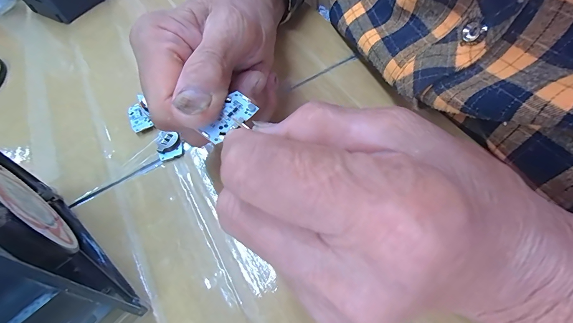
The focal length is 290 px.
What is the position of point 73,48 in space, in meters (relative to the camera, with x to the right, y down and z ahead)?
(-0.224, -0.118, 0.302)

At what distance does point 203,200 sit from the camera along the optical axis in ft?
0.635

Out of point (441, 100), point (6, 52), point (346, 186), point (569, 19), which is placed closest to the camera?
point (346, 186)

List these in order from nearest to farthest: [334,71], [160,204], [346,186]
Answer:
[346,186], [160,204], [334,71]

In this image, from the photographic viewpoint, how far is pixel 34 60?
11.53 inches

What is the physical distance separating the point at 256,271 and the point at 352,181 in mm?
119

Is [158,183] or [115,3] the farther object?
[115,3]

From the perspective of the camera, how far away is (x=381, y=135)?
0.332 ft

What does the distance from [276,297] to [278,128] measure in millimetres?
99

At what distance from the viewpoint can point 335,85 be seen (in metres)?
0.243

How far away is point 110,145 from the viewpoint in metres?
0.227

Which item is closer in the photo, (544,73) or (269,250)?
(269,250)

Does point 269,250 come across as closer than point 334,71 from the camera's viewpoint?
Yes

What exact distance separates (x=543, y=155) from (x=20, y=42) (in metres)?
0.477

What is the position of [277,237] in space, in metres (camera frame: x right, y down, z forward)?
(-0.003, 0.022, 0.085)

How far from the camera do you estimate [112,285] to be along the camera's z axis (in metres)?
0.150

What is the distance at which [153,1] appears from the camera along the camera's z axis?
1.154 feet

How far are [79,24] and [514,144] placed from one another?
17.00 inches

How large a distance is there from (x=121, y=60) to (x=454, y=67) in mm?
292

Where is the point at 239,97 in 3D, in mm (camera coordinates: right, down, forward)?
(-24, -32, 145)

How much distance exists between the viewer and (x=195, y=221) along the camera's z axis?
0.187 metres

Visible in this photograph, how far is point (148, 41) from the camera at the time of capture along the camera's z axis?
0.143 metres

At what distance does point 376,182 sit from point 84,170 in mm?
227
